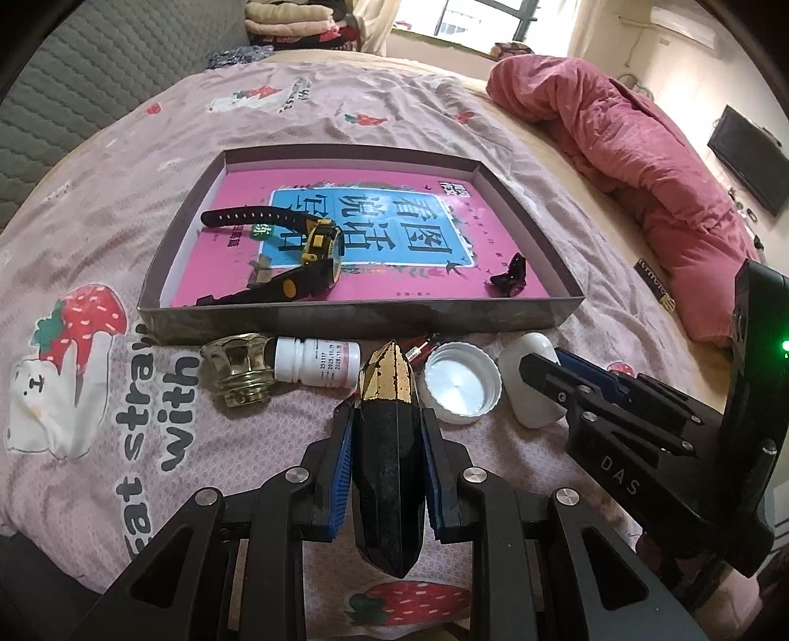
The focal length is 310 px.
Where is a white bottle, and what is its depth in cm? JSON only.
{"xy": [313, 361], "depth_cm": 15.9}
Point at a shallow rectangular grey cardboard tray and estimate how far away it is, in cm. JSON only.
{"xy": [316, 319], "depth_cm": 16.2}
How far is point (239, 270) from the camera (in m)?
0.195
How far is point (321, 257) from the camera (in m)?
0.164
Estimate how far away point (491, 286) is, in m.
0.229
